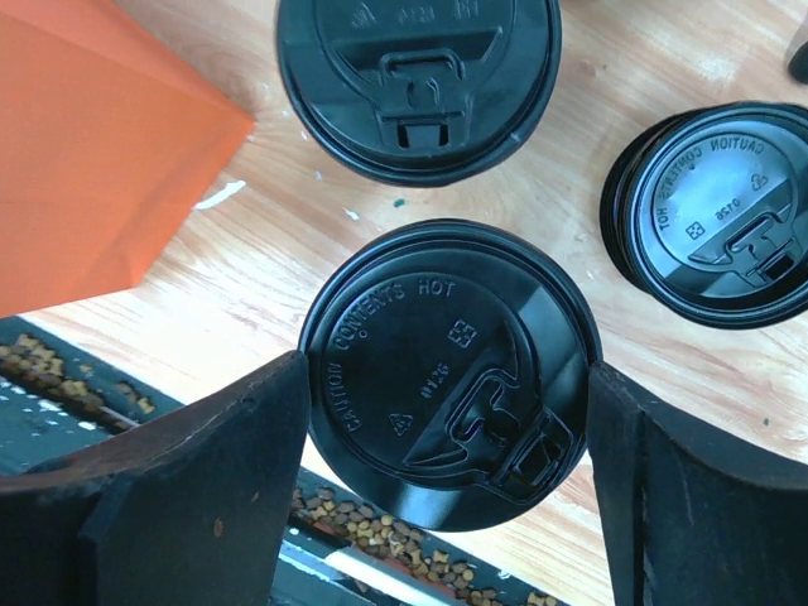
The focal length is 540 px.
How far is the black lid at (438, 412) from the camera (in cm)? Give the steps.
True size ~ 8.3 cm
Endpoints: (419, 524), (472, 223)
Apparent size = sqrt((472 - 419)**2 + (524 - 223)**2) = 306 px
Distance from the camera = focal length * true size / apparent size = 540 * 8.3 / 306 = 14.6 cm
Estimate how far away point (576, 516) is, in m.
0.310
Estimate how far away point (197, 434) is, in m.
0.089
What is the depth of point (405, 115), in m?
0.160
